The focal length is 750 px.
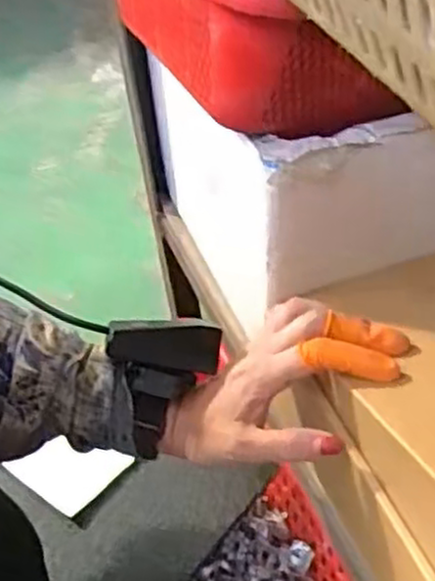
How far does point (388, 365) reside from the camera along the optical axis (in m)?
0.428

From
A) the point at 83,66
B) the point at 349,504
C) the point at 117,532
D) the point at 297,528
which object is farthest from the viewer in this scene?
the point at 83,66

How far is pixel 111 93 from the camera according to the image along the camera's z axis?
130.3 centimetres

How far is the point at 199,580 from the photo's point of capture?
0.580 m

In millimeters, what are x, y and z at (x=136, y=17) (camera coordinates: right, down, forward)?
(-58, -196, 537)

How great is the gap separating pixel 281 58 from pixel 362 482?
25.0 centimetres

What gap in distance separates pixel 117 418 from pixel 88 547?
136 millimetres

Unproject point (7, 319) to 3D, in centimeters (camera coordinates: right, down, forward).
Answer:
(-12.8, 1.7, 46.2)

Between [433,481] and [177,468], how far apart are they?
26.7cm

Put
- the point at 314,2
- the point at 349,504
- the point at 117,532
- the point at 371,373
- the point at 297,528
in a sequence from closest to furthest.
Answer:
the point at 314,2
the point at 371,373
the point at 349,504
the point at 117,532
the point at 297,528

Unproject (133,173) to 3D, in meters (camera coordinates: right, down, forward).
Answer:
(-0.129, -0.179, 1.155)

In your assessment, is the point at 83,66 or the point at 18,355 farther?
the point at 83,66

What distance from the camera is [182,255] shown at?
0.744m

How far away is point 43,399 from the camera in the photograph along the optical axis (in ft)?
1.492

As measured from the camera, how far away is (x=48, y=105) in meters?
1.328

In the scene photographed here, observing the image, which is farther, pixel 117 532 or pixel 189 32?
pixel 117 532

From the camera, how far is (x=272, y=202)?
18.59 inches

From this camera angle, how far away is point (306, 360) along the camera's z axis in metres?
0.438

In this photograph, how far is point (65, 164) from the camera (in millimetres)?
1218

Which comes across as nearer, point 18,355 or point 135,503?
point 18,355

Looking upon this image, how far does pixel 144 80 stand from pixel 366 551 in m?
0.452

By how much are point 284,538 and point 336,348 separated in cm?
25.9

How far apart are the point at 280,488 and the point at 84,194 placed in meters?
0.661
